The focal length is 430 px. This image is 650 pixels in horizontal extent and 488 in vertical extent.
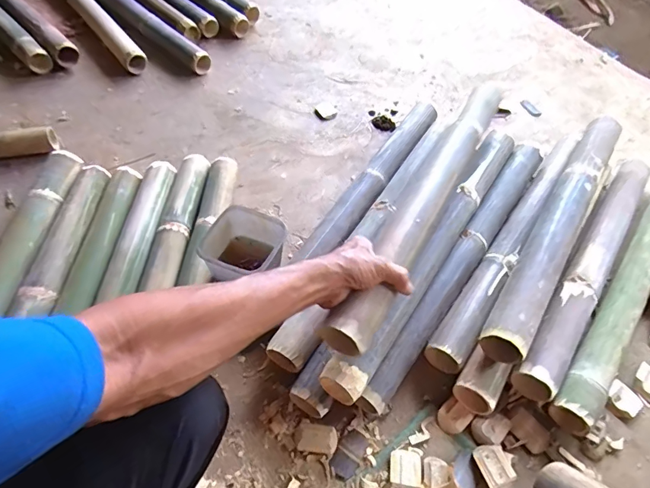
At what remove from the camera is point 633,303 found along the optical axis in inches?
27.82

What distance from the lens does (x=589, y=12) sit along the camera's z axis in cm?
184.5

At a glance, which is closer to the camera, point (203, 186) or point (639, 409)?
point (639, 409)

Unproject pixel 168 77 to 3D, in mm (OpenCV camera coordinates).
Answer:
(-398, -423, 1084)

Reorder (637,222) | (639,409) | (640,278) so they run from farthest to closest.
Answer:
(637,222), (640,278), (639,409)

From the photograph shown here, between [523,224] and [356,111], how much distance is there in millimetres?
485

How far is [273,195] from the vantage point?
34.32 inches

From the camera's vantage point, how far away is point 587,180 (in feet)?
2.598

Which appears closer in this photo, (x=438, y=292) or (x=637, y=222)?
(x=438, y=292)

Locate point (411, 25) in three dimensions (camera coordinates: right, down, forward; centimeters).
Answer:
(26.4, -66.2, 129.7)

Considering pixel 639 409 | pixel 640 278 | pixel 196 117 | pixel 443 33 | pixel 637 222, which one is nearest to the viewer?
pixel 639 409

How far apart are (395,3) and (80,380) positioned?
57.51 inches

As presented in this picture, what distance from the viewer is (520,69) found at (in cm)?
120.8

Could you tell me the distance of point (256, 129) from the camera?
1.002 m

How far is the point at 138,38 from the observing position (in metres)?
1.156

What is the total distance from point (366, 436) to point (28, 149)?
2.837ft

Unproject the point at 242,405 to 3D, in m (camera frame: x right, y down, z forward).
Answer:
(-0.124, 0.241, 0.638)

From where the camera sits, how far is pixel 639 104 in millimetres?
1158

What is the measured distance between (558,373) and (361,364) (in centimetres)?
29.7

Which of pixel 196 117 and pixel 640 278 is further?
pixel 196 117

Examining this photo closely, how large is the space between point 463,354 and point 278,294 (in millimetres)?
347

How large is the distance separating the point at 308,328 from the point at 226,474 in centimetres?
22.4

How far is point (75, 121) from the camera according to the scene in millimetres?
973
